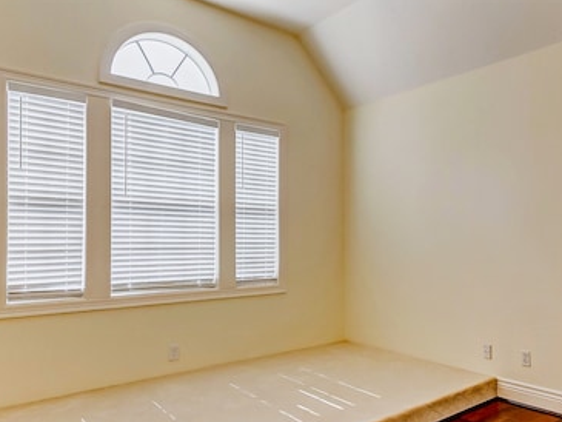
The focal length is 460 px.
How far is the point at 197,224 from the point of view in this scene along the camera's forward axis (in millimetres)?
4184

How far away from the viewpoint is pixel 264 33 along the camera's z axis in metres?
4.52

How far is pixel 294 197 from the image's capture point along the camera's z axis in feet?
15.3

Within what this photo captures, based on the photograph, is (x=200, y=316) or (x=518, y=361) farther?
(x=200, y=316)

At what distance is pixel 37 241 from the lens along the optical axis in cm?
350

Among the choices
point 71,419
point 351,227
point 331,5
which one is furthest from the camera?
point 351,227

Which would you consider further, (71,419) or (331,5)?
(331,5)

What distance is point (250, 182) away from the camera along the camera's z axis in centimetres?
444

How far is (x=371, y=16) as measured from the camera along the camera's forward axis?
3.94 metres

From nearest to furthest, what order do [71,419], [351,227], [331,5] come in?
[71,419]
[331,5]
[351,227]

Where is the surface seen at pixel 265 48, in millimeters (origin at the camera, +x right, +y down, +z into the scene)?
(-120, -1550, 4517)

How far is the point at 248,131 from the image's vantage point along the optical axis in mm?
4435

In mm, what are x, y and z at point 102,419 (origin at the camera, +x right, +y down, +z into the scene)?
(-1081, 1295, 3034)

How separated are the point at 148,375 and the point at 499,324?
9.23ft

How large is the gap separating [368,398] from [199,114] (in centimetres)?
268

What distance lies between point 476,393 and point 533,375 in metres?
0.45

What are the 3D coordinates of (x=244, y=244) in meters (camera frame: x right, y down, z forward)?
(-0.32, 0.31, 4.39)

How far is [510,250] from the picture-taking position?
3372mm

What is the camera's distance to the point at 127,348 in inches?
148

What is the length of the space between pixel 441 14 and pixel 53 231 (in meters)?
3.30

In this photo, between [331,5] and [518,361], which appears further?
[331,5]

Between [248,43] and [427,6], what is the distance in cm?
169

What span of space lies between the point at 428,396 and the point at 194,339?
6.58ft
